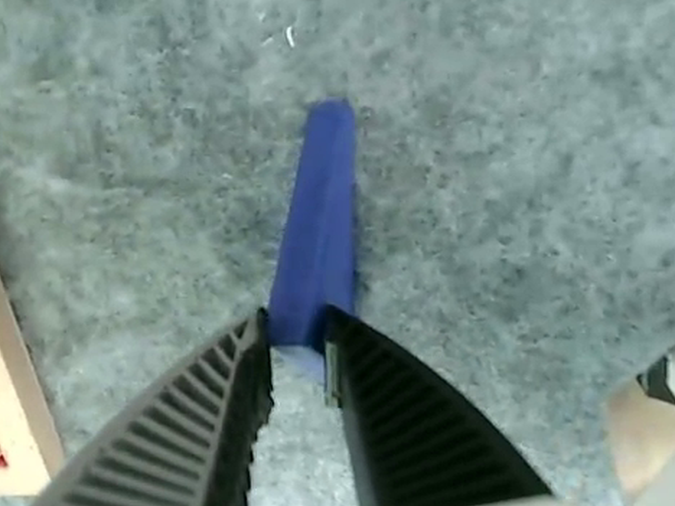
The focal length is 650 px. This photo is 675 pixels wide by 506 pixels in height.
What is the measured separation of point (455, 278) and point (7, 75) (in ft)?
0.312

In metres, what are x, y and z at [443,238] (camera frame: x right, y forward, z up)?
(0.022, 0.134, 0.003)

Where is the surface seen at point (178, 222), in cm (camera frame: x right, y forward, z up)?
(-3.2, 13.3, 0.6)

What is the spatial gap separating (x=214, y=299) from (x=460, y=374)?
57 millimetres

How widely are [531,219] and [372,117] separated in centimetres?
3.8

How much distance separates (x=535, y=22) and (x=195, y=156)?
6.7 cm

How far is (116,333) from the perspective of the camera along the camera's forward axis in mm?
145

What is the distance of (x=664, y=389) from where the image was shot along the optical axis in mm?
144

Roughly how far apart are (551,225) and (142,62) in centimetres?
8.5

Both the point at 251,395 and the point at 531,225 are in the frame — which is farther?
the point at 531,225

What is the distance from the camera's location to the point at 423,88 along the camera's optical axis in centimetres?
12.1

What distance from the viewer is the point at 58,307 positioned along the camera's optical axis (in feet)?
0.467

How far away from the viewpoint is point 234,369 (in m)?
0.105

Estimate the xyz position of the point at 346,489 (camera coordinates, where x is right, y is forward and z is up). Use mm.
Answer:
(2, 164, -59)

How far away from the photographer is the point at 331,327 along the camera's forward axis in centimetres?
11.9

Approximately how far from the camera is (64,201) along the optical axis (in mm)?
131

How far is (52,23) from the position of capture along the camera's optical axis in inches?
4.58

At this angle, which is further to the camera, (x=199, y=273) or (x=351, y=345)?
(x=199, y=273)

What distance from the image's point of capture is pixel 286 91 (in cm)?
12.1

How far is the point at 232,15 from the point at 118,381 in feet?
0.281
